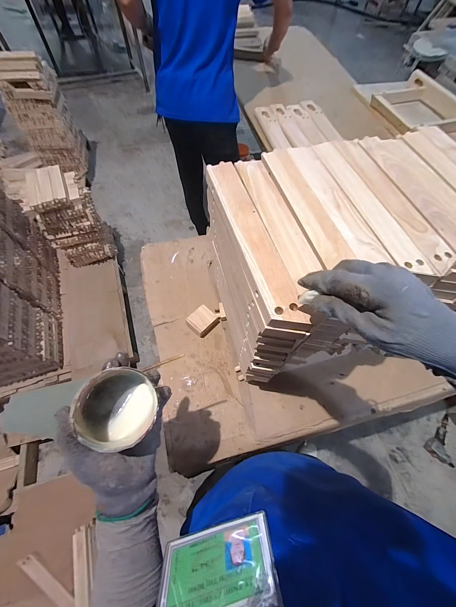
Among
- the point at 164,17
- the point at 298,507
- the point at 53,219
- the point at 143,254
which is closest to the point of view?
the point at 298,507

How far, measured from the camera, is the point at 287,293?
0.273 m

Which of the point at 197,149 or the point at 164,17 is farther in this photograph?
the point at 197,149

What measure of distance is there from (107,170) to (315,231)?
7.458 ft

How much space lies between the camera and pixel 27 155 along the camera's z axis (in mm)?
1922

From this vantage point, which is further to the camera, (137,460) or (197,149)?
(197,149)

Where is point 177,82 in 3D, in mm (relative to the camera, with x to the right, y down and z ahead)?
(-177, -787, 893)

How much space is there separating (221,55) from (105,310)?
1209 millimetres

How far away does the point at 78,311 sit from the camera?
134.5cm

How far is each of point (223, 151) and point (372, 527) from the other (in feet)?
4.046

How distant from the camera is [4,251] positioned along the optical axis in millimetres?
1052

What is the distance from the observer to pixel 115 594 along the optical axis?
24.6 cm

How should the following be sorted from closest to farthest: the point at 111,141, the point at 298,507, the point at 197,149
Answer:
the point at 298,507
the point at 197,149
the point at 111,141

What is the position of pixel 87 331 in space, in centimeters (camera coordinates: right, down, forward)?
(-75.6, 15.8, 130.1)

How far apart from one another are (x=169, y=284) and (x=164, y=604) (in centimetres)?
58.7

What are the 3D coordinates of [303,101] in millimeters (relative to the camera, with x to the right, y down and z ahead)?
(344, -907, 1105)

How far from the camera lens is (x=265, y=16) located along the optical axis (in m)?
1.344

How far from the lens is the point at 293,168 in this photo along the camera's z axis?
382 mm

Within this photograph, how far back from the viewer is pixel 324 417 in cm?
51.0

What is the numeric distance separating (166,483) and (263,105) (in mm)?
1755

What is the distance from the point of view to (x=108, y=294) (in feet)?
4.476

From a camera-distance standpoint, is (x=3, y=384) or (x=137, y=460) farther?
(x=3, y=384)

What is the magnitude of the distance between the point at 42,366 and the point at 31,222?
77.4 cm
